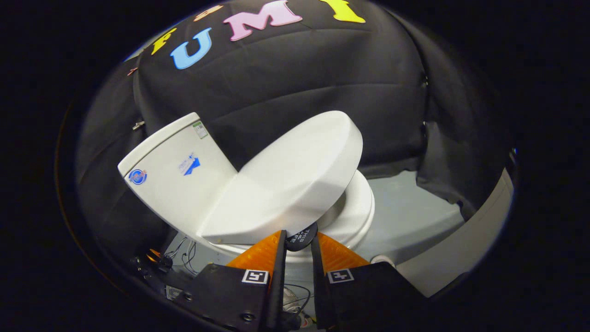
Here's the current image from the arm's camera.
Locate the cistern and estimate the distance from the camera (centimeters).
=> (170, 170), 27.2 cm
